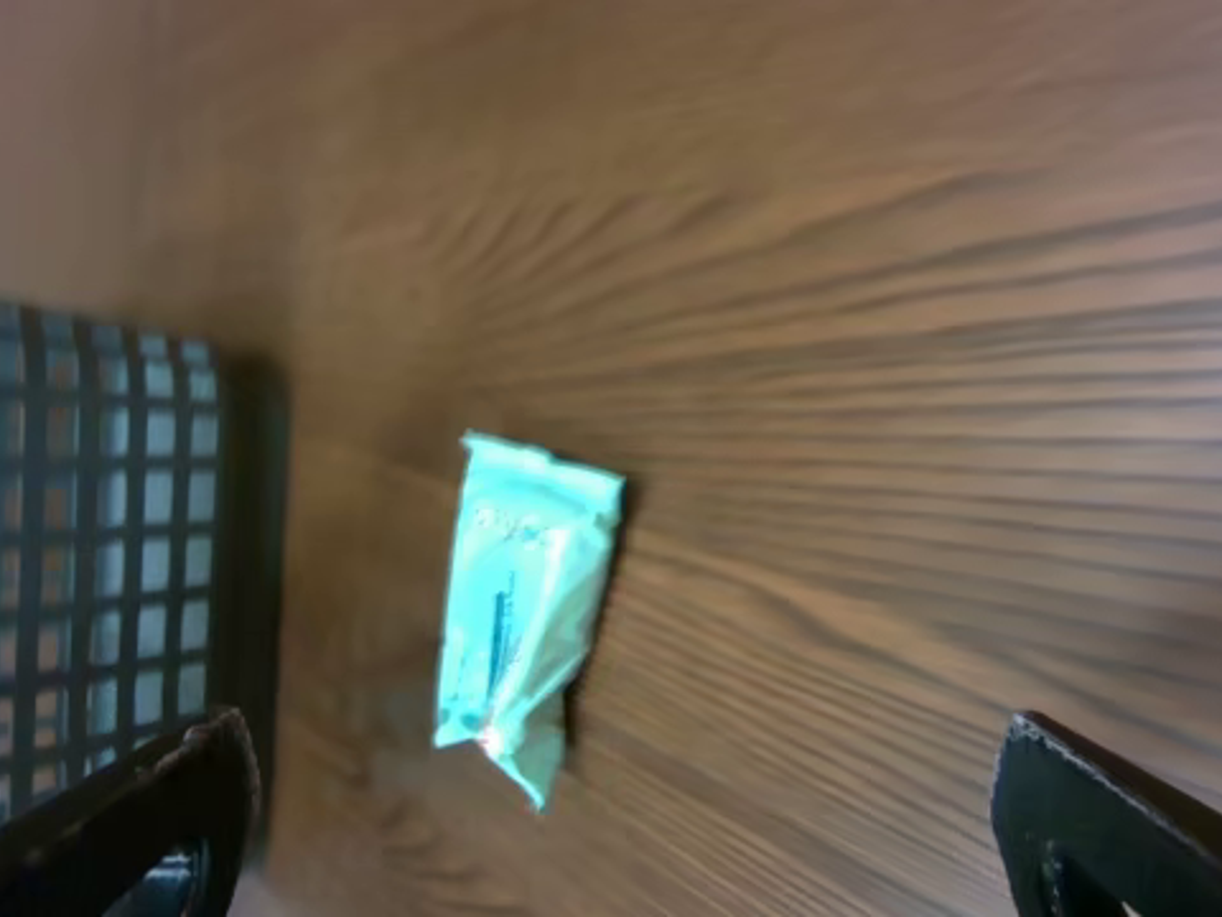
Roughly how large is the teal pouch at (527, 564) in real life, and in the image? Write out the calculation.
Actual size: about 11.5 cm
Edges: (496, 766), (545, 451)
Size in the image = sqrt((545 - 496)^2 + (766 - 451)^2) = 319 px
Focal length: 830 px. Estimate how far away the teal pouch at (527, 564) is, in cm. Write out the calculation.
Distance from the camera = focal length * actual size / size in the image = 830 * 11.5 / 319 = 29.9 cm
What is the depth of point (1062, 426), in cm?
20.2
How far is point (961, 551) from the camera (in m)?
0.22
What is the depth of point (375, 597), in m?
0.42
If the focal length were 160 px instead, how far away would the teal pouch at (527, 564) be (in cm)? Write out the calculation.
Distance from the camera = focal length * actual size / size in the image = 160 * 11.5 / 319 = 5.8 cm
